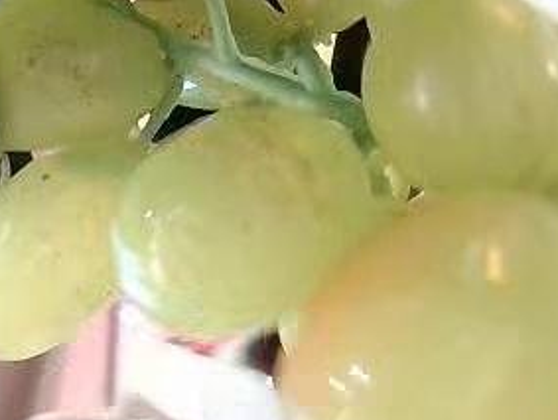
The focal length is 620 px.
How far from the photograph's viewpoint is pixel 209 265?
7.7 cm

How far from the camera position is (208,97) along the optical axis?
99 millimetres

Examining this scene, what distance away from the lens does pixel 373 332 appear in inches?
3.11

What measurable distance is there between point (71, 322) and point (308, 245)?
0.128 ft

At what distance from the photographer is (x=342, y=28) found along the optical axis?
9.2 cm

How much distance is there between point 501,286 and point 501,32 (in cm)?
3.1

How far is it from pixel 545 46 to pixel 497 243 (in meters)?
0.025

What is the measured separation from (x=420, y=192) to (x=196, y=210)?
0.032 m

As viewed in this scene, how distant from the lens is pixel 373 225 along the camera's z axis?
8.6 cm

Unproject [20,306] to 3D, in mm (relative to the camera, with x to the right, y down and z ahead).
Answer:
(-36, 13, 87)

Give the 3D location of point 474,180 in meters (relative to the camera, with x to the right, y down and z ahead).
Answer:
(0.025, -0.004, 0.082)

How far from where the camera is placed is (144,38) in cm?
9.6

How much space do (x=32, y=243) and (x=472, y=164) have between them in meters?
0.060

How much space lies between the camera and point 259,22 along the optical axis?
99 mm

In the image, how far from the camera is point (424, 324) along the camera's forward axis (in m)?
0.077

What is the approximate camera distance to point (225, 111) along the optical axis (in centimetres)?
8.7

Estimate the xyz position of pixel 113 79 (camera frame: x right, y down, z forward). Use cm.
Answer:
(-2.5, -2.0, 9.2)
